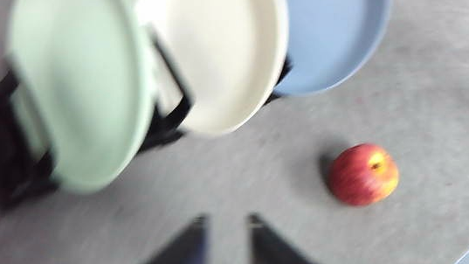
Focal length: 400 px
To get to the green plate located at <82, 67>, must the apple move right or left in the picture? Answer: Left
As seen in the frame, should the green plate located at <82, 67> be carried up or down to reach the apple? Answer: Down
